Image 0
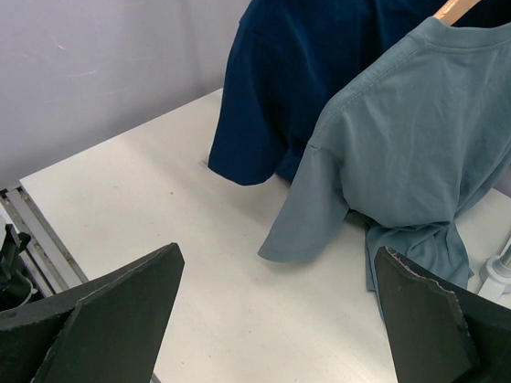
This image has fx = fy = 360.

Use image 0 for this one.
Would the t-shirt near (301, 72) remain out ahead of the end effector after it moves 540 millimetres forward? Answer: No
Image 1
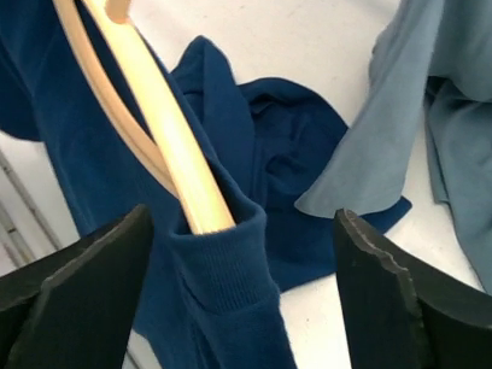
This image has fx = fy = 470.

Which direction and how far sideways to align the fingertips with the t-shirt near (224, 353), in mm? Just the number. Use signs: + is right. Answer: -3
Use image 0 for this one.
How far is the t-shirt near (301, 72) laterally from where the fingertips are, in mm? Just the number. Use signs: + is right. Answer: 14
